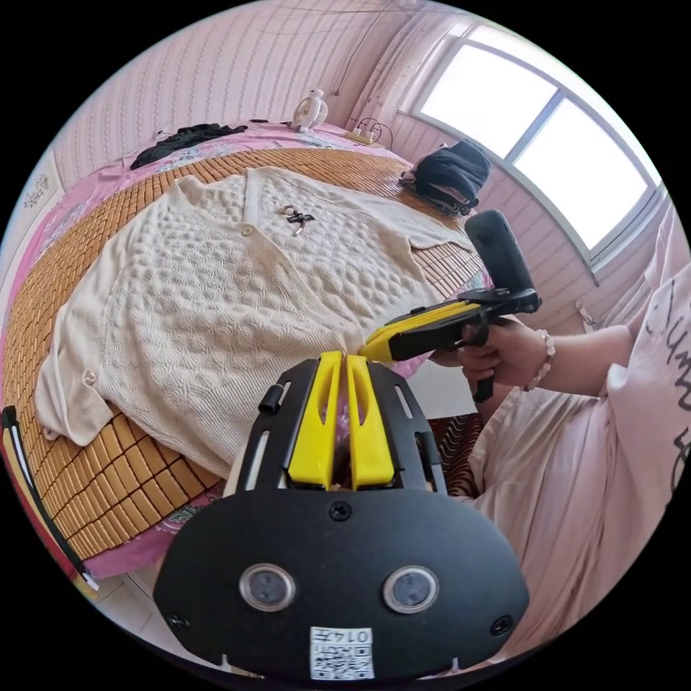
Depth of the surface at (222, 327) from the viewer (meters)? Approximately 0.212 meters
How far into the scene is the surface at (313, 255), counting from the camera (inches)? Approximately 11.9 inches
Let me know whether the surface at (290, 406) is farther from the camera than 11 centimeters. No
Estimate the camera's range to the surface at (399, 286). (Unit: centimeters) Approximately 34.1 centimeters
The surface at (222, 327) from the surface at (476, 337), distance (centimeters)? Approximately 26.0 centimeters
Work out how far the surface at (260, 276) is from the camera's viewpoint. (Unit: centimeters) Approximately 25.5 centimeters
